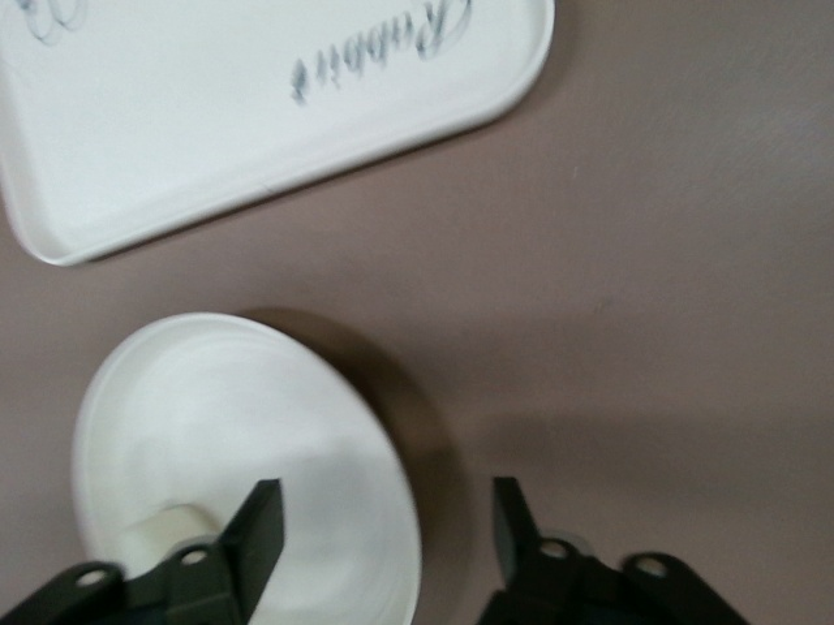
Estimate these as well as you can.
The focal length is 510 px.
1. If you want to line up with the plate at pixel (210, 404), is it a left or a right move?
left
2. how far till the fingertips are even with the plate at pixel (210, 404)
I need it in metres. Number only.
0.084
